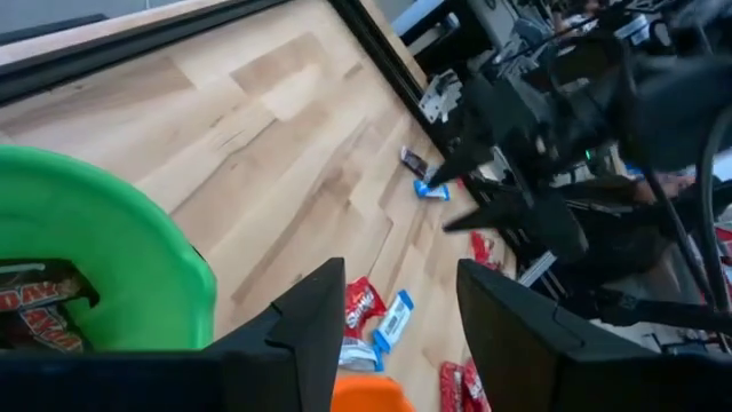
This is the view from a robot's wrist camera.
Query: Determine if the dark brown candy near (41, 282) sits right or left of the red candy wrapper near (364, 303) in the picture.
Result: Left.
Query: What's the vertical direction in the image for the gripper to retreat from the red candy wrapper?
Result: Up.
Query: If the robot picked up the red candy wrapper and set it down at the dark brown candy, would the object move farther from the camera or closer to the camera?
Result: Closer.
